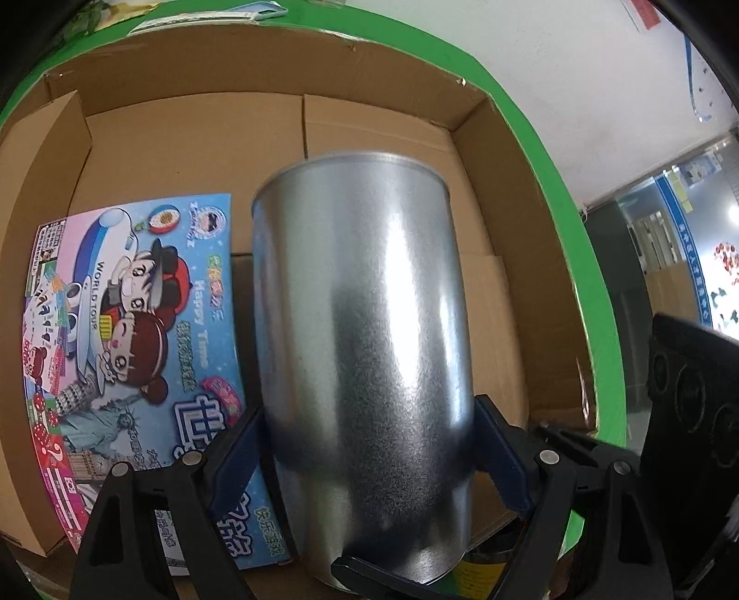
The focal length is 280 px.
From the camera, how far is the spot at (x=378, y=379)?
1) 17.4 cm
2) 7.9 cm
2) 7.9 cm
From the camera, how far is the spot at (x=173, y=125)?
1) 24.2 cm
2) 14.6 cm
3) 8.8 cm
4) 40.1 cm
2) 14.6 cm
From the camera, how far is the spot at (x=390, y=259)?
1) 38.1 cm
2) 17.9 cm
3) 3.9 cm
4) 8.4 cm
4) 8.4 cm
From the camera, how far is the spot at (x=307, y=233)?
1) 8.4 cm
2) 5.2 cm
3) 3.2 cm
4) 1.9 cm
1) 8.4 cm
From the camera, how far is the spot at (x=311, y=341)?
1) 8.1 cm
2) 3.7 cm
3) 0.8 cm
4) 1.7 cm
1) 8.1 cm
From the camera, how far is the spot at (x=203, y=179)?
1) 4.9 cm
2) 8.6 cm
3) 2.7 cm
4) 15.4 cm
4) 15.4 cm
